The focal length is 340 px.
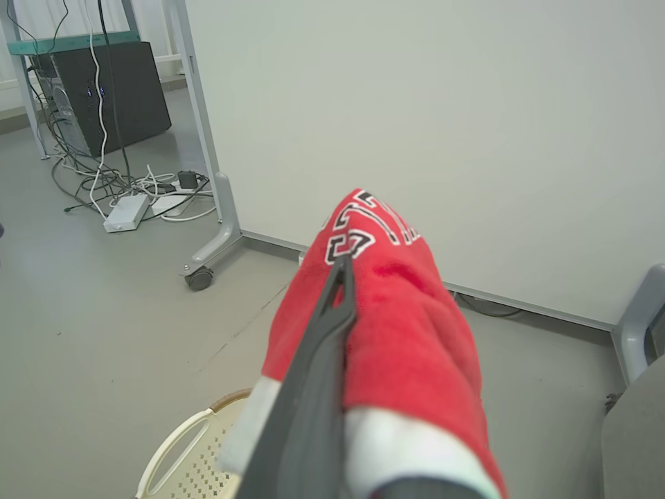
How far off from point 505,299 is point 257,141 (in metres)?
0.654

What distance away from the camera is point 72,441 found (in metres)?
0.587

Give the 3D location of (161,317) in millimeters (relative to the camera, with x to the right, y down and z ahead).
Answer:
(-398, 159, 815)

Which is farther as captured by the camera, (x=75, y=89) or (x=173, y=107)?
(x=173, y=107)

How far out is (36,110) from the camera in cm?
165.8

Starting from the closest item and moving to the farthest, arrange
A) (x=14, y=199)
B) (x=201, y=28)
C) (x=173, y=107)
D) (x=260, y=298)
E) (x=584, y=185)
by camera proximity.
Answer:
(x=584, y=185)
(x=201, y=28)
(x=260, y=298)
(x=14, y=199)
(x=173, y=107)

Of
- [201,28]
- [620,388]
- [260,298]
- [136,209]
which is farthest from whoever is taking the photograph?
[136,209]

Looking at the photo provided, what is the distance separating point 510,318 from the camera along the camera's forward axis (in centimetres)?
75.7

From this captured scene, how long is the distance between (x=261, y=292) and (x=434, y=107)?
1.924ft

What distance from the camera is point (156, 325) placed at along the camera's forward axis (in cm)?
79.8

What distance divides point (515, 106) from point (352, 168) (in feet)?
1.056

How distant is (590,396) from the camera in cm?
59.0

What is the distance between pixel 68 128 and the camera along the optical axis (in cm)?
160.4

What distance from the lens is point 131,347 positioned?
75.0 cm

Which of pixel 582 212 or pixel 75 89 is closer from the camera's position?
pixel 582 212

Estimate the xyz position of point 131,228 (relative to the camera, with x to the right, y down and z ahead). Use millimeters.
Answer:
(-655, -69, 1149)

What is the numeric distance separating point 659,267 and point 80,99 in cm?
205.7

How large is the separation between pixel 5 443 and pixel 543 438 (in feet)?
3.021

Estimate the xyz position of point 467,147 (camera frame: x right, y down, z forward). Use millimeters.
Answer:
(237, -181, 575)

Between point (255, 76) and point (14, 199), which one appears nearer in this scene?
point (255, 76)

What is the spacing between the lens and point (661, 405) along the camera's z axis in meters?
0.317

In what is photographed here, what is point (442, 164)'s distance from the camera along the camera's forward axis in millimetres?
612

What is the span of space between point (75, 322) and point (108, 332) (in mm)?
104
